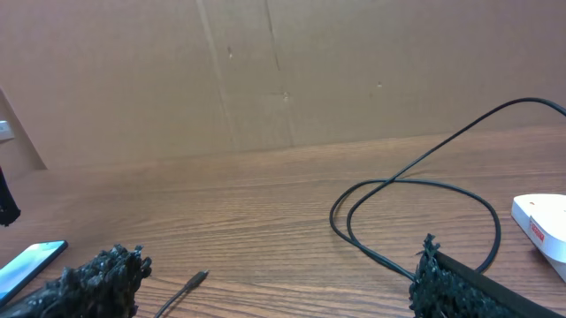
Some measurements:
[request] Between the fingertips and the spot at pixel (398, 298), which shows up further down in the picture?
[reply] The spot at pixel (398, 298).
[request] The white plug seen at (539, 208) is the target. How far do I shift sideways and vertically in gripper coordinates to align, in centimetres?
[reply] Right by 27.2 cm, down by 10.2 cm.
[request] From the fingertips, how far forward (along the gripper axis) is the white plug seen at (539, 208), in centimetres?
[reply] Approx. 18.1 cm.
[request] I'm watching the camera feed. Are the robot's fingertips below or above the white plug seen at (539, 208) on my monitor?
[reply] Below.
